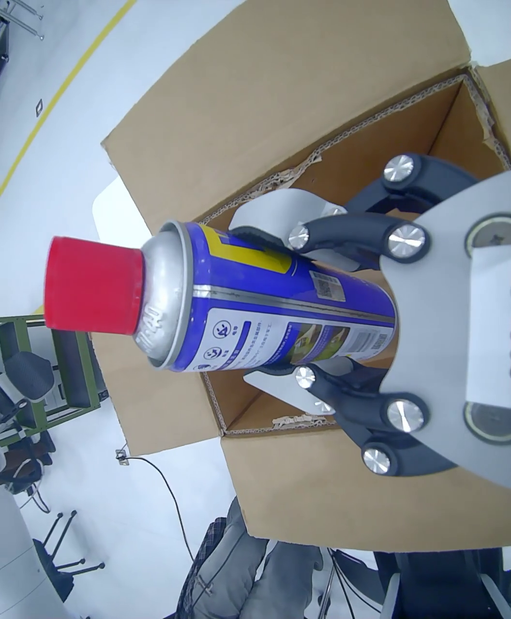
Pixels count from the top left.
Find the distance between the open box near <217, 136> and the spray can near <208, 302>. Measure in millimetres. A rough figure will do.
That's roughly 195 millimetres.
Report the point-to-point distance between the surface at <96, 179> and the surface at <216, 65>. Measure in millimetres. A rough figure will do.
It comes to 1625 millimetres.
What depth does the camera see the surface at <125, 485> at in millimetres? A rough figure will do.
1463 millimetres.
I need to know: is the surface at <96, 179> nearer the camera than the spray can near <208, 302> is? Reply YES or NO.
NO.
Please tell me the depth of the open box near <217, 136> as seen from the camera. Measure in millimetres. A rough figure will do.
I'd estimate 196 millimetres.
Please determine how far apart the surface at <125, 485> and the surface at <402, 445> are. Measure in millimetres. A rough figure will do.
~1988 millimetres
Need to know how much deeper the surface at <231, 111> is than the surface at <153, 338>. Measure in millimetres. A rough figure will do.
103 millimetres behind.
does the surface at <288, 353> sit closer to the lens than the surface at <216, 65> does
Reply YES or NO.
YES.
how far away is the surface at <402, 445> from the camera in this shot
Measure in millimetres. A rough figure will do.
It's roughly 64 millimetres from the lens.
